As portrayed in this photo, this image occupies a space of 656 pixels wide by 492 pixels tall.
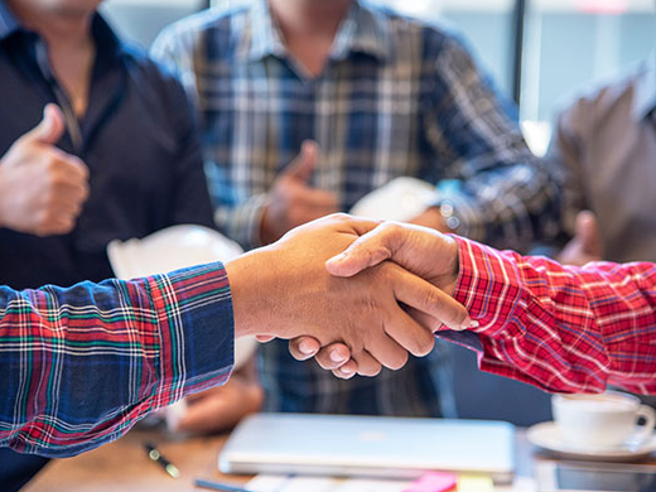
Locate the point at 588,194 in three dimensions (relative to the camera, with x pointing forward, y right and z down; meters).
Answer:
(2.11, 0.60, -0.12)

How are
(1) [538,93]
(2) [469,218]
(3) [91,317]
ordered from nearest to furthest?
(3) [91,317] → (2) [469,218] → (1) [538,93]

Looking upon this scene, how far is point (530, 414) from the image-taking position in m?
1.95

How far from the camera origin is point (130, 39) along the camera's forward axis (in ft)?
10.4

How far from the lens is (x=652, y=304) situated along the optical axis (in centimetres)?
127

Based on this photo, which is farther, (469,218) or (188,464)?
(469,218)

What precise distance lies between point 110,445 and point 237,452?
0.24 meters

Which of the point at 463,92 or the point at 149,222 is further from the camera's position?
the point at 463,92

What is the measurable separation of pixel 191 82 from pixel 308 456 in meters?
1.04

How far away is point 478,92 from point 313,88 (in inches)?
14.8

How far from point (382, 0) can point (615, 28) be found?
875 millimetres

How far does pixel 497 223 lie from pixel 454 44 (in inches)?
17.2

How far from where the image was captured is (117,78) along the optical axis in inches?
68.3

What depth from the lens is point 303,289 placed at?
1136 millimetres

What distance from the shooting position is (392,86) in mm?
2076

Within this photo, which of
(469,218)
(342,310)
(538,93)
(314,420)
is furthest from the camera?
(538,93)

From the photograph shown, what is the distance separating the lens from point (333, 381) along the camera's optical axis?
2.06 metres

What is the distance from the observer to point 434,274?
120 cm

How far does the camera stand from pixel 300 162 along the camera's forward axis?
1.90 meters

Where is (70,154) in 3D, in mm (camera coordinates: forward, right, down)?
(1634, -464, -164)

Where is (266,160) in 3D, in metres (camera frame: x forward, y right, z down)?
(2.07, -0.14, -0.19)

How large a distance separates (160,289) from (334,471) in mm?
414

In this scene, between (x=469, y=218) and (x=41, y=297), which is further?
(x=469, y=218)
